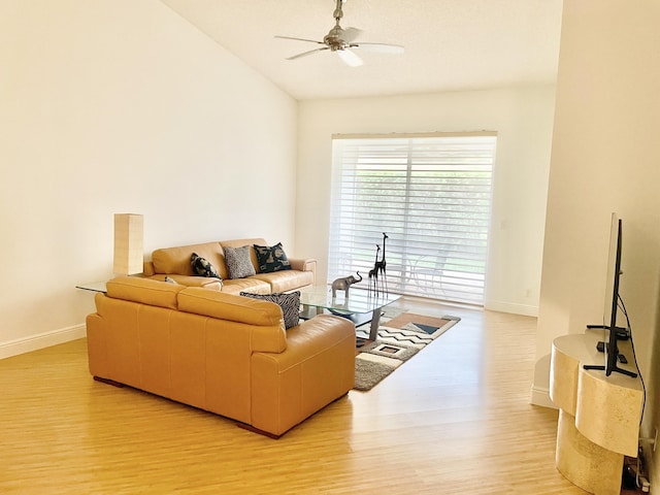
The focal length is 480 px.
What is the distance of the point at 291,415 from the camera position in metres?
2.87

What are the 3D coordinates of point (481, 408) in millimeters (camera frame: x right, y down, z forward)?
(1058, 1130, 3375)

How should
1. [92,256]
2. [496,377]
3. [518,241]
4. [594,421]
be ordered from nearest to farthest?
[594,421], [496,377], [92,256], [518,241]

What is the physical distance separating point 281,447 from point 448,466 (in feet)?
3.07

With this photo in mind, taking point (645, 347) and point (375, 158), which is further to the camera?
point (375, 158)

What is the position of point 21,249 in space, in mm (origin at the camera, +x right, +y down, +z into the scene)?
(-2634, 13, 4109)

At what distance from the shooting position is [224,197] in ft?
20.7

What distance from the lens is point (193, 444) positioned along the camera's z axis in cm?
276

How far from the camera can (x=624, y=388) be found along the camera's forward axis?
83.7 inches

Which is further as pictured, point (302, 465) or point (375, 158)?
point (375, 158)

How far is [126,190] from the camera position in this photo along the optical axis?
4.96 metres

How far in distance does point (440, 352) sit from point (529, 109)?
11.0 ft

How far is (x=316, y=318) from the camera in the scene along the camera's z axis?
3.50m

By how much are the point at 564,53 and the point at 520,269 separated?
3374 millimetres

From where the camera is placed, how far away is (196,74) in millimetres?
5684

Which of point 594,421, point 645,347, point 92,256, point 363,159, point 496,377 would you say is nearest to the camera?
point 594,421

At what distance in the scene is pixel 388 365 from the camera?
4133mm

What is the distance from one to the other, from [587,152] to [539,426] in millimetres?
1835

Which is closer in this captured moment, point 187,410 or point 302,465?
point 302,465

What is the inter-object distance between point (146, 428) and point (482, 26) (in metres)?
4.51

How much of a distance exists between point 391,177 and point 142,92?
351 cm

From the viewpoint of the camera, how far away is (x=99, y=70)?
15.0ft

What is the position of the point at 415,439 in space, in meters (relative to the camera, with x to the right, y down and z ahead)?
(0.51, 1.16, 2.91)
